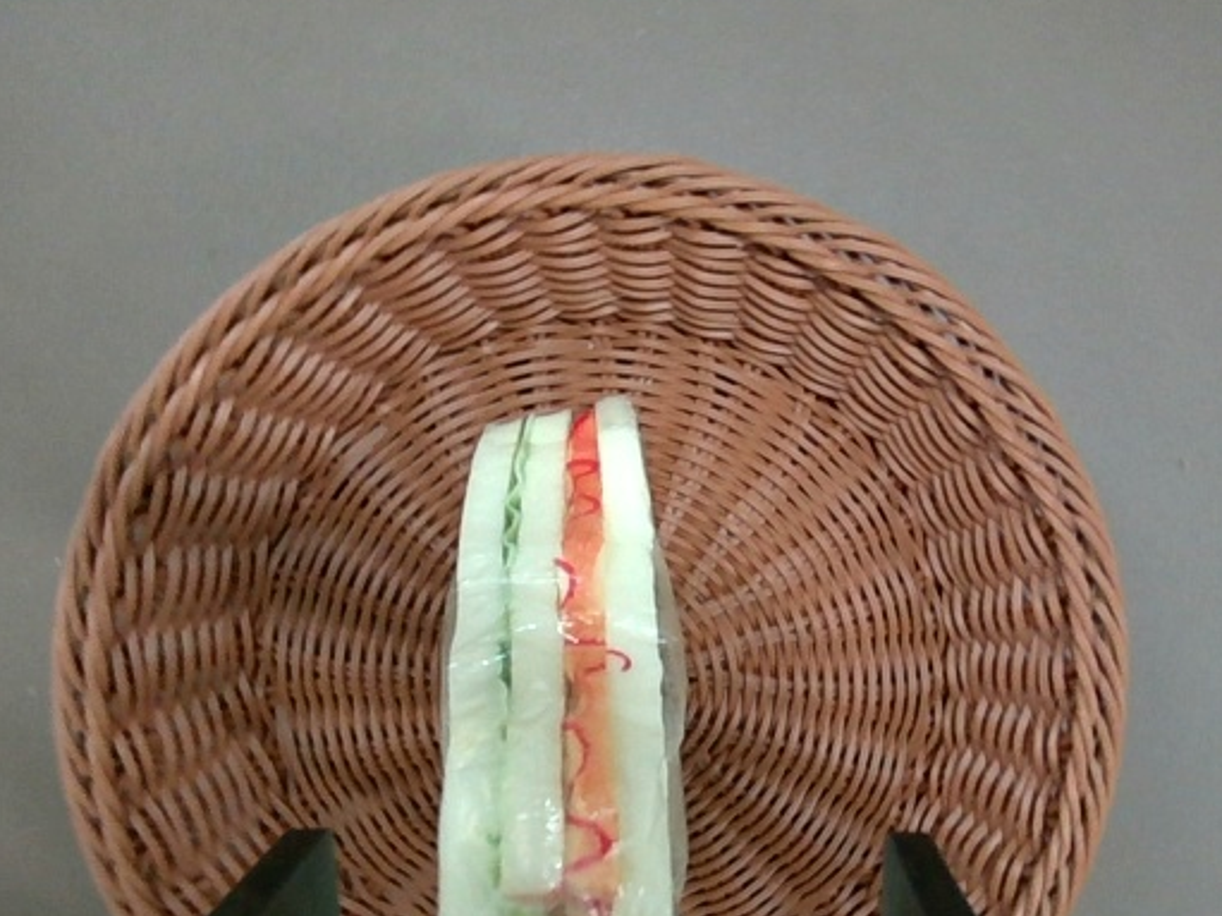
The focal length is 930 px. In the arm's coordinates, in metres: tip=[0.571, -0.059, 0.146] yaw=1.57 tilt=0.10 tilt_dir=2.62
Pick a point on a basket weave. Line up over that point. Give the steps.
Basket weave: pixel (883, 527)
Going straight down, the gripper lands at: (620, 787)
Offset right in the image ≈ 0.082 m
Offset up in the image ≈ 0.048 m
Image right, in the arm's axes = (cos(yaw), sin(yaw)) = (cos(1.57), sin(1.57)) = (0.001, 1.000)
Image up, in the arm's axes = (-sin(yaw), cos(yaw)) = (-1.000, 0.001)
Move = offset right · image right + offset up · image up = 0.082 · (0.001, 1.000) + 0.048 · (-1.000, 0.001) = (-0.048, 0.082) m
Goal = tip + move = (0.571, -0.059) + (-0.048, 0.082) = (0.523, 0.023) m
Distance to move = √((-0.048)² + 0.082²) = 0.095 m
Lined up before the move (within 0.02 m)? 0.095 ≥ 0.02, so no
